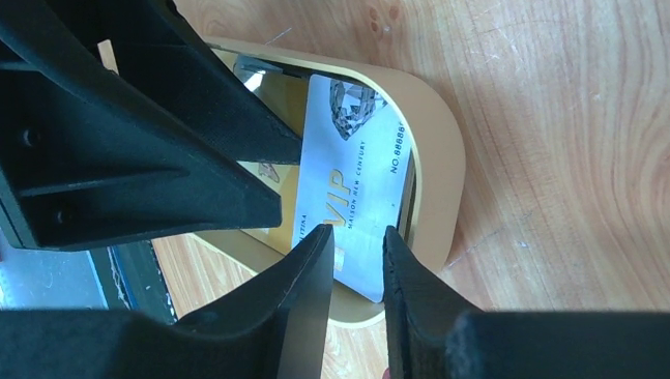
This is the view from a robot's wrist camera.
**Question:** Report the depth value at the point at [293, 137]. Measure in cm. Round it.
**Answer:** 20

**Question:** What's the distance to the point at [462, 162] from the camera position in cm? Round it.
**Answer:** 17

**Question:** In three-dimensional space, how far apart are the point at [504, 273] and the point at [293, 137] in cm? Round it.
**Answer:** 11

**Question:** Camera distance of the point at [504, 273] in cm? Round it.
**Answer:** 17

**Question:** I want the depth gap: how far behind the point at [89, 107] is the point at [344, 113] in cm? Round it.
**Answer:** 4

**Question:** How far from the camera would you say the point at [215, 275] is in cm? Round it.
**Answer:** 32

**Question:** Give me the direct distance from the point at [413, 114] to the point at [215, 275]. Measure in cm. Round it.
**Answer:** 22

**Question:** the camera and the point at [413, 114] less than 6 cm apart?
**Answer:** No

